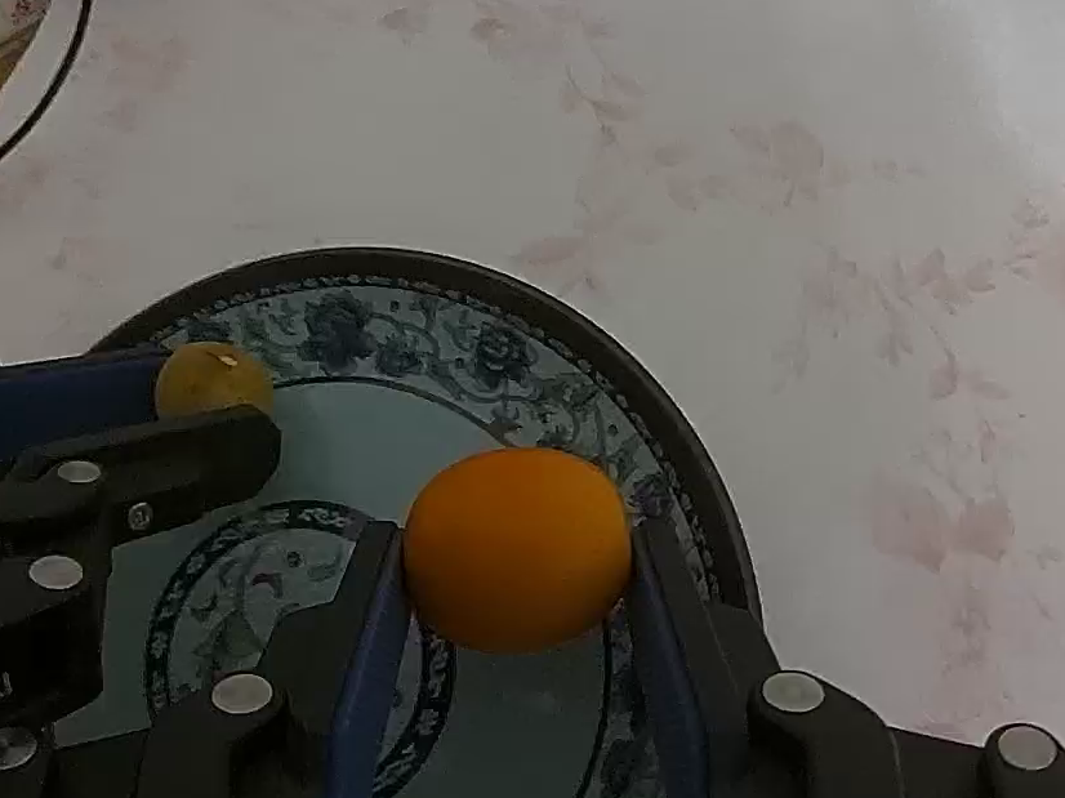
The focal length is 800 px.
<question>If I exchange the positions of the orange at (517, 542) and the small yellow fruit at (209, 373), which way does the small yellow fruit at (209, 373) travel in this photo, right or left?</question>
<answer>right</answer>
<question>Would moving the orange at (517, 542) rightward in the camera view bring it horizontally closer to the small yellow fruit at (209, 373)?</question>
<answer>no</answer>
